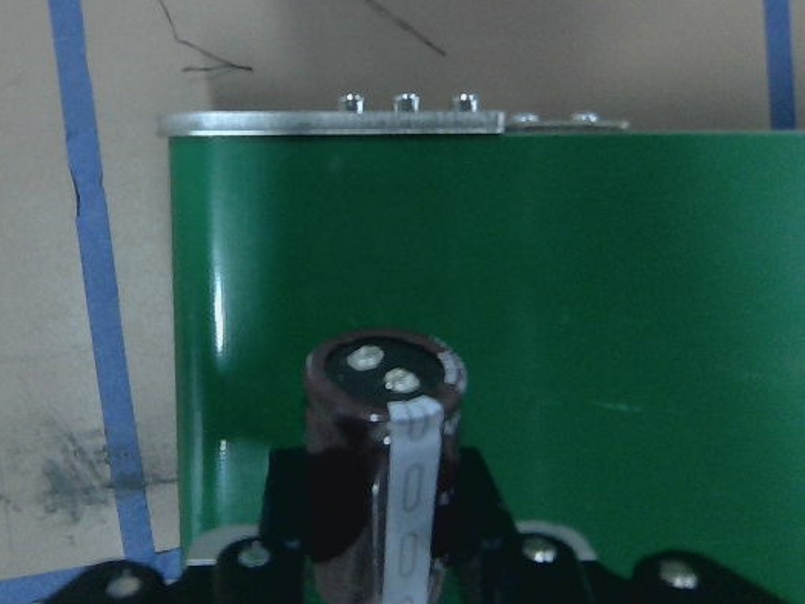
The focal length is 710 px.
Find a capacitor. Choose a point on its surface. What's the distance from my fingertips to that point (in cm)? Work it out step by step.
Where the fingertips would meet: at (372, 493), depth ≈ 16.0 cm
Capacitor: at (383, 388), depth ≈ 13.6 cm
Ahead = object depth − fingertip depth = 13.6 − 16.0 = -2.4 cm
Right of the fingertips ≈ 0.0 cm
Down from the fingertips ≈ -2.9 cm
Straight-line distance = √(ahead² + right² + down²) = √((-2.4)² + 0.0² + (-2.9)²) = 3.8 cm
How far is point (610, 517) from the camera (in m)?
0.18
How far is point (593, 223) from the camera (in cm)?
17.8
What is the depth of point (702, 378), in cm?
18.4
